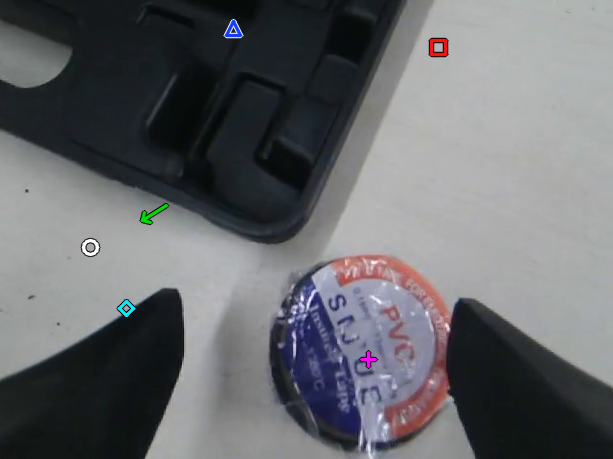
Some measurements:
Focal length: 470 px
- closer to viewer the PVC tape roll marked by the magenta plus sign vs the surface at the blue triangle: The PVC tape roll marked by the magenta plus sign
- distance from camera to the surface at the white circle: 155mm
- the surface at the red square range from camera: 167mm
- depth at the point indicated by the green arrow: 156mm
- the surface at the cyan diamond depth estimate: 148mm
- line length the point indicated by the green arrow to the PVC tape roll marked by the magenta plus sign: 86mm
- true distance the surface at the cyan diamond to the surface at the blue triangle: 93mm
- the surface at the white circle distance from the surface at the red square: 136mm
